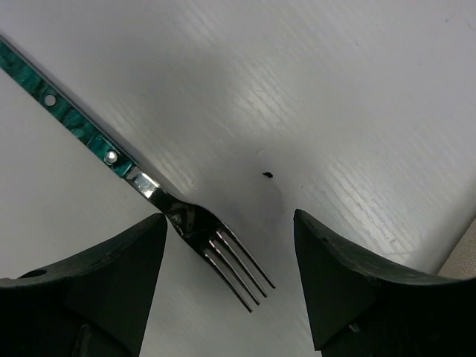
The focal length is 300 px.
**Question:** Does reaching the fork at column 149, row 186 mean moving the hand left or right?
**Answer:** Left.

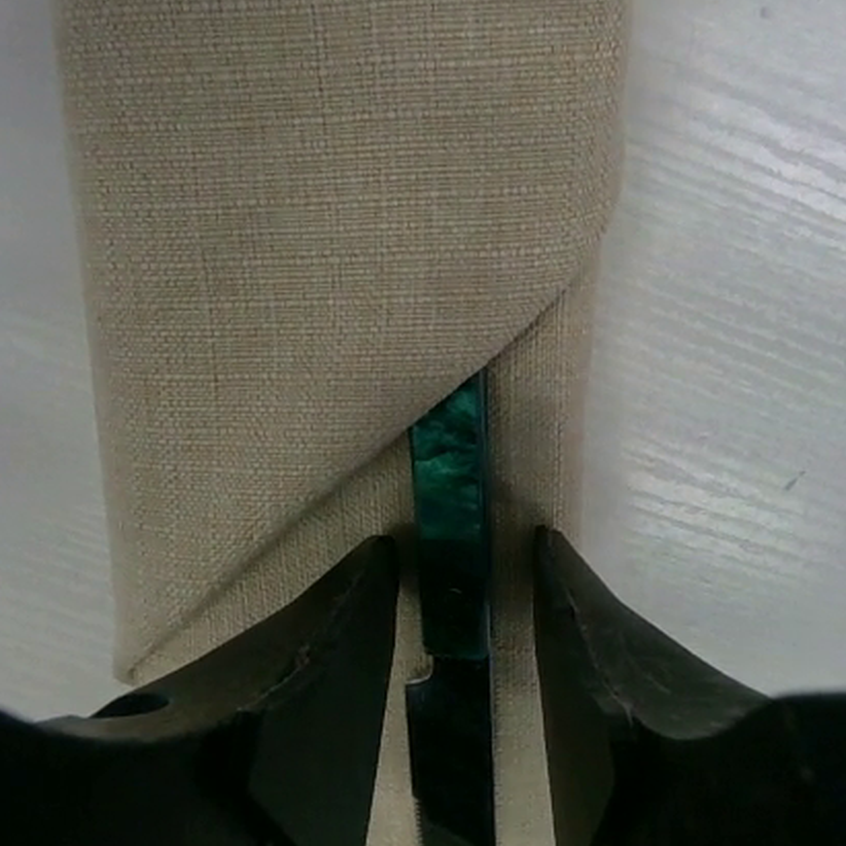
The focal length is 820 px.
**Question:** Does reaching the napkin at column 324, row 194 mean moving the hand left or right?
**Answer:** Left.

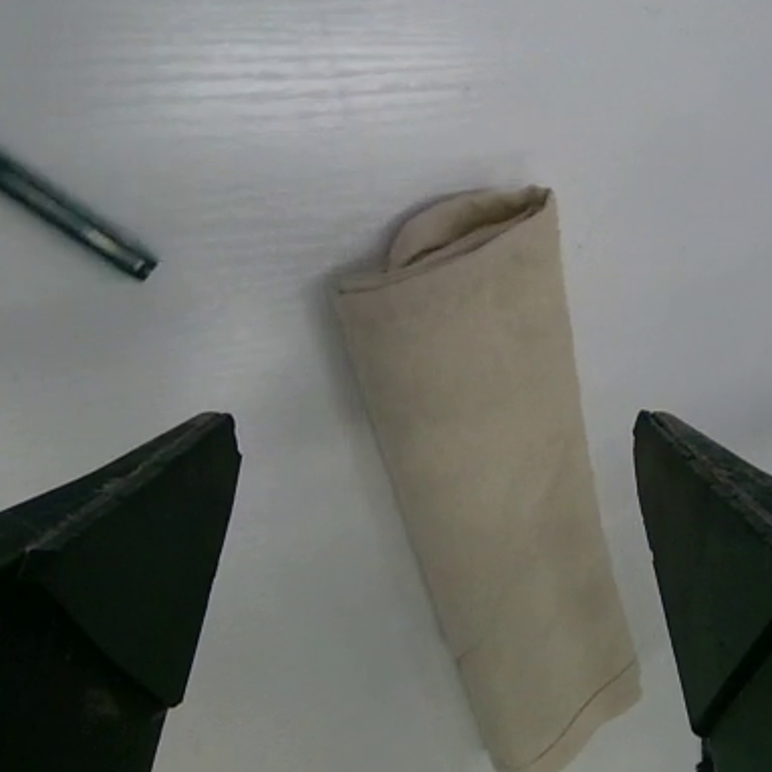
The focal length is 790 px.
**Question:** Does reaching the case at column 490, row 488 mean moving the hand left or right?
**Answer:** Right.

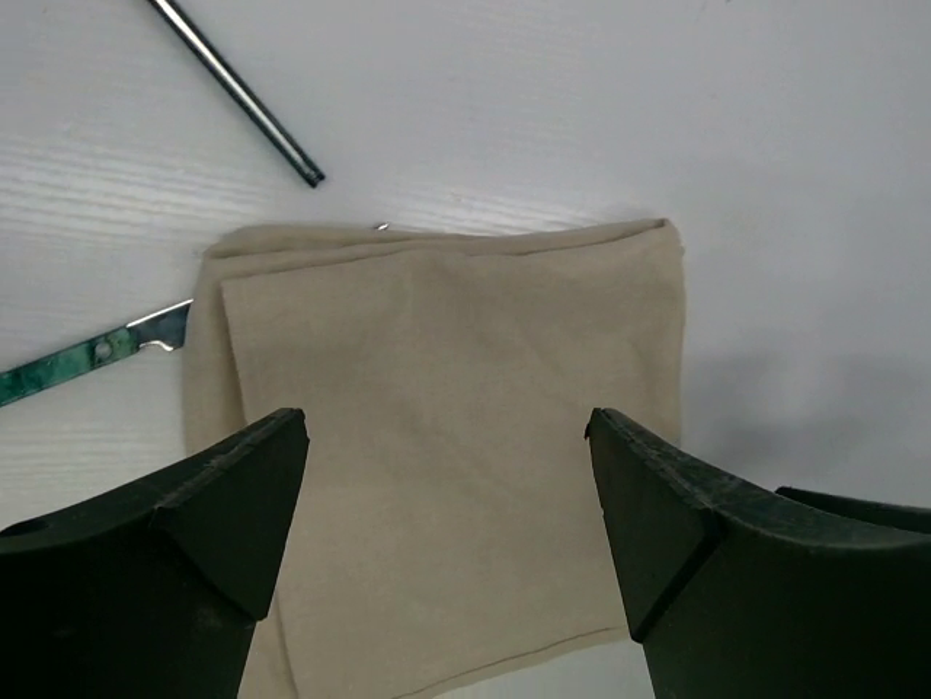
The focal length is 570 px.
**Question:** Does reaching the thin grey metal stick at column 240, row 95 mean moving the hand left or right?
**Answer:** Left.

